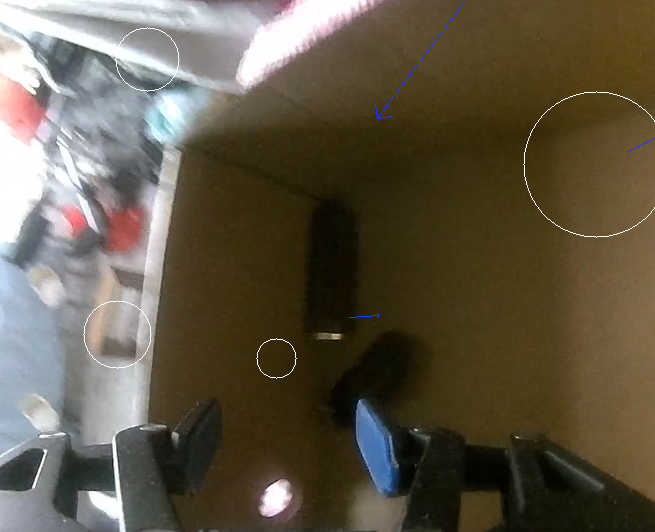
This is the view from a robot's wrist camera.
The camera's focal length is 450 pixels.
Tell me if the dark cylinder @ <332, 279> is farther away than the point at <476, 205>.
Yep.
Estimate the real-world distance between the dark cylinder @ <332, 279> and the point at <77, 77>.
Approximately 1.403 metres.
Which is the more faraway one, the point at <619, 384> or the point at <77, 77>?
The point at <77, 77>.
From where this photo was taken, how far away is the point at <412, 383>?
Approximately 0.214 metres.
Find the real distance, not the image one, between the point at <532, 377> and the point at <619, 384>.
Approximately 0.039 metres.
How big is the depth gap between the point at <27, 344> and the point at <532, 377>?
Approximately 1.498 metres.
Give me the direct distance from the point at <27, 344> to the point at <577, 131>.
Approximately 2.086 metres.
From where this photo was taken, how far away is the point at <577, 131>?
Approximately 0.180 metres.
